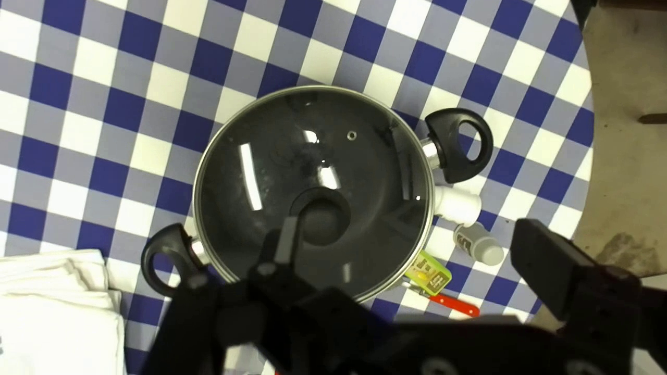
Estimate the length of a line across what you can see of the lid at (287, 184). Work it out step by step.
Physical span: about 23.7 cm
Opposite edges: (198, 171), (430, 206)
Span in pixels = sqrt((430 - 198)^2 + (206 - 171)^2) = 235 px
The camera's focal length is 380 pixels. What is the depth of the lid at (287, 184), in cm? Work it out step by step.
Depth = focal length * physical span / span in pixels = 380 * 23.7 / 235 = 38.3 cm
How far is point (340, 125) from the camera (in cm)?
37.3
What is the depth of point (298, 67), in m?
0.454
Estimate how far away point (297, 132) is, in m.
0.373
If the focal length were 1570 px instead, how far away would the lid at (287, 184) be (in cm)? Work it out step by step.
Depth = focal length * physical span / span in pixels = 1570 * 23.7 / 235 = 158.3 cm
